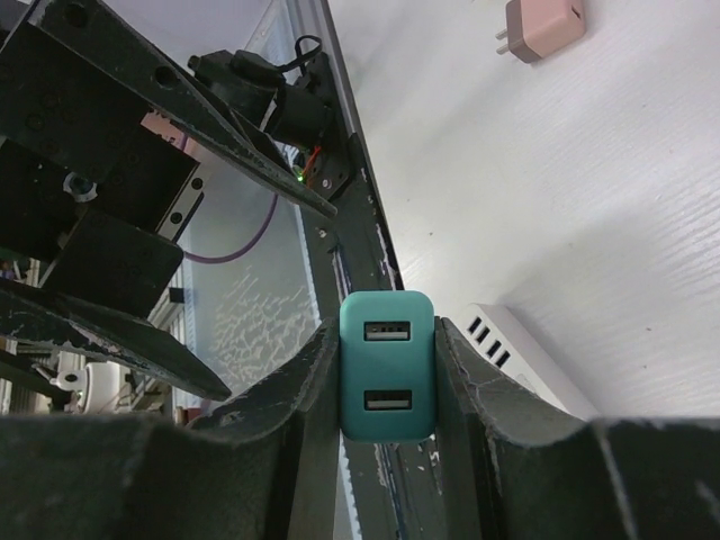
pixel (509, 168) depth	347 mm
pixel (210, 268) or pixel (496, 421) farther away	Pixel (210, 268)
depth of pixel (711, 248)	236 mm
distance between pixel (210, 268) and pixel (509, 168)	568 mm
